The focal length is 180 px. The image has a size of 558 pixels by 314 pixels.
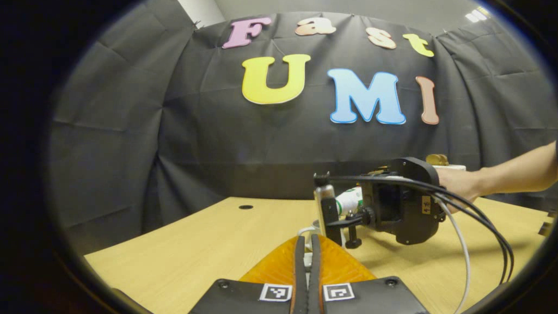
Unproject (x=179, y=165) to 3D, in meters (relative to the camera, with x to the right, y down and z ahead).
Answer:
(-0.523, 0.044, 0.815)

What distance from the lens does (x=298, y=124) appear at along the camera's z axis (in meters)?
0.73

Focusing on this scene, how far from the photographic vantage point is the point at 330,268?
3.16 inches

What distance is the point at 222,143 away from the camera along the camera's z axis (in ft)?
2.55

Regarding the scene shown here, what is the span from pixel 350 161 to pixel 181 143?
818 millimetres

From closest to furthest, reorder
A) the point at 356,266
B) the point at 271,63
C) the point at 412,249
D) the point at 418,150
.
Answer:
the point at 356,266, the point at 412,249, the point at 418,150, the point at 271,63

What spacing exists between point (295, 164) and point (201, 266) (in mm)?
574

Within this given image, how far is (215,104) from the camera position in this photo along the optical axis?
0.78 metres

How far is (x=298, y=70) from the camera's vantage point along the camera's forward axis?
2.420 feet

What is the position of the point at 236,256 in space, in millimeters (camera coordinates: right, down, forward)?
(-99, 231, 307)

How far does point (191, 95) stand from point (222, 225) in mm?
722

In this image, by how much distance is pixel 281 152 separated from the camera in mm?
745

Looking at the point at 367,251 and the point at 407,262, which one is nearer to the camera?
the point at 407,262

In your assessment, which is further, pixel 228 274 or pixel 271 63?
pixel 271 63

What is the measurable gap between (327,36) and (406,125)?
693mm

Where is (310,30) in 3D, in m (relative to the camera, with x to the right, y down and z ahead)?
(0.138, -0.841, 0.760)

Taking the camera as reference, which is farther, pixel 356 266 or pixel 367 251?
pixel 367 251

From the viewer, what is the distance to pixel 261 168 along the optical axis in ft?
2.51

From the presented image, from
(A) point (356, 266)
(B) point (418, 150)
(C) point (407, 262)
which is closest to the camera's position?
(A) point (356, 266)

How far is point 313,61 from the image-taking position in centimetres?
73.4

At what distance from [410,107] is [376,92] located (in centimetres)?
19.5

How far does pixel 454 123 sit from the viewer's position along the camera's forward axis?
1.915 ft

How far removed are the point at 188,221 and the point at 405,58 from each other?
1.33m
